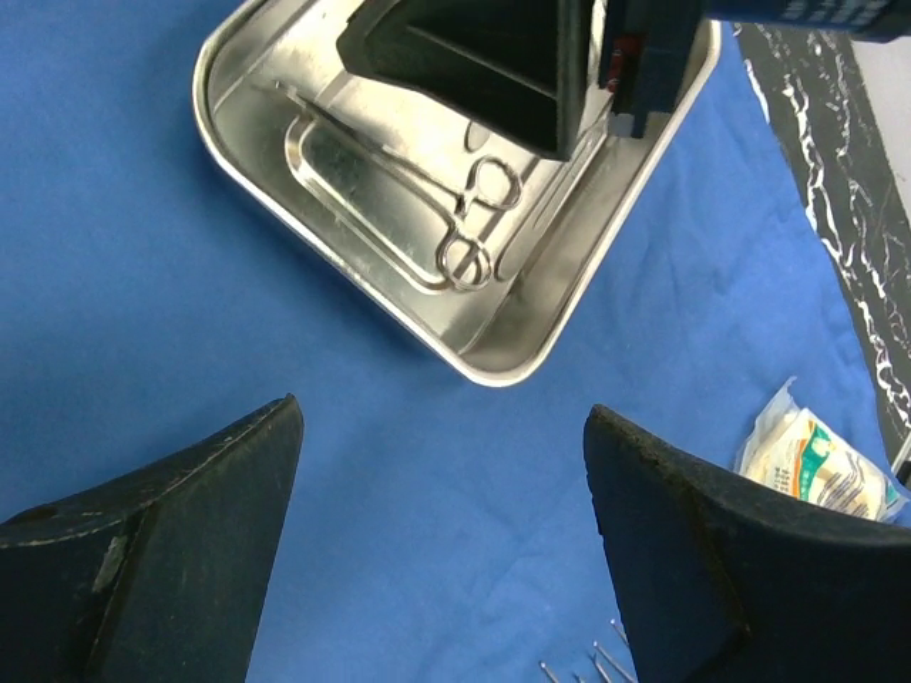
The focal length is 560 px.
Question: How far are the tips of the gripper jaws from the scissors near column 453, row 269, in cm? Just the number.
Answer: 11.7

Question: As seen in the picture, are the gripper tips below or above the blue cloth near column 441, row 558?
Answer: above

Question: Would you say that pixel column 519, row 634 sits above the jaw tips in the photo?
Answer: no

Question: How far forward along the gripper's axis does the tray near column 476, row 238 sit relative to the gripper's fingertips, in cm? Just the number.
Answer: 12.3

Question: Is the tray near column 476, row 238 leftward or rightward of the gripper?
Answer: right

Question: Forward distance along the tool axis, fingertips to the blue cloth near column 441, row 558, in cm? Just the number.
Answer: 0.6

